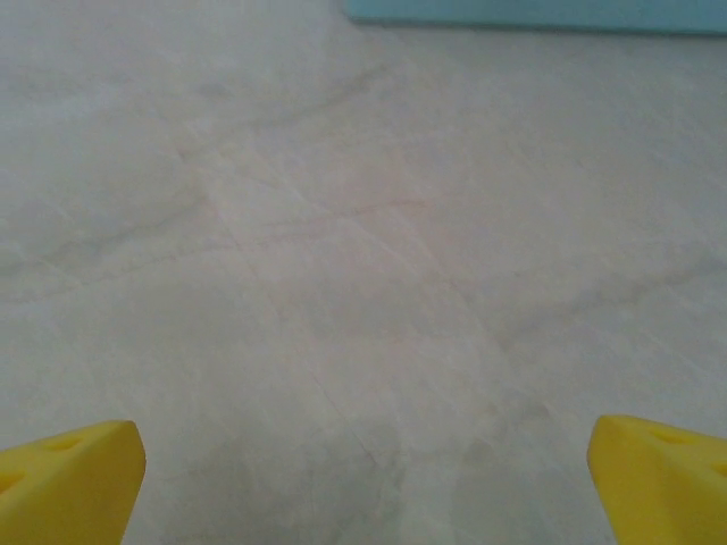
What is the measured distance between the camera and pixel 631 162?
17.5 cm

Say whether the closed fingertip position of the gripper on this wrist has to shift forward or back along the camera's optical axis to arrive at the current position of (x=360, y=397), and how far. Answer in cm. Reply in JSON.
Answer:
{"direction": "forward", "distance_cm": 4.6}

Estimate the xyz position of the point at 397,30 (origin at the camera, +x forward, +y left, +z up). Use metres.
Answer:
(0.201, -0.018, 0.111)

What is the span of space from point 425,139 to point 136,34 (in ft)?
0.454

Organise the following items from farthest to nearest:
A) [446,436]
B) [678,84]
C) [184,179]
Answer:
1. [678,84]
2. [184,179]
3. [446,436]

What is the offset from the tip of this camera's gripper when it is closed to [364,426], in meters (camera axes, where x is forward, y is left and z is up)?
(0.043, 0.000, -0.011)

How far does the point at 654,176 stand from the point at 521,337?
89 mm

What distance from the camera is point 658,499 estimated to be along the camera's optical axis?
0.241 feet

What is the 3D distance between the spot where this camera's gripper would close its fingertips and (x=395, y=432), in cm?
4.5

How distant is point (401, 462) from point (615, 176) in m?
0.135

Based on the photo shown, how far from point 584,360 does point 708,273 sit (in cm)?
6.0

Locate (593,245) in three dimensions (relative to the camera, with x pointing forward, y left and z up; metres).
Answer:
(0.161, -0.085, 0.010)

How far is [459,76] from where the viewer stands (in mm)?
191

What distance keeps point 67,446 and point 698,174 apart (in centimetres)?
22.0

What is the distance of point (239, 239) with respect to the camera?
16.0cm

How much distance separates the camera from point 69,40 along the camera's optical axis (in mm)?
196

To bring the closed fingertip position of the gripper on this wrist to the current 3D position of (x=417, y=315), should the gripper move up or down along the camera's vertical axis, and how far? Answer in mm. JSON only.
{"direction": "up", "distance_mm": 21}

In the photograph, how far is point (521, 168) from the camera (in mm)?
173

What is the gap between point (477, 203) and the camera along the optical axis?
0.167 meters

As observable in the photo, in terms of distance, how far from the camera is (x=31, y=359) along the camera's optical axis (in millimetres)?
142

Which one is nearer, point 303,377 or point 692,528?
point 692,528

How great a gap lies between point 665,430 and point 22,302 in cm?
18.4

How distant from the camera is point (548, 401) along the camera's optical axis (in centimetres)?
13.9

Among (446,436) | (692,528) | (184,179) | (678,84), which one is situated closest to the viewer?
(692,528)

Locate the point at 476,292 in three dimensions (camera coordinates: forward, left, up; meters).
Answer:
(0.153, -0.041, -0.006)

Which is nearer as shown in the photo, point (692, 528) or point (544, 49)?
point (692, 528)

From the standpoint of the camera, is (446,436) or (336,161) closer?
(446,436)
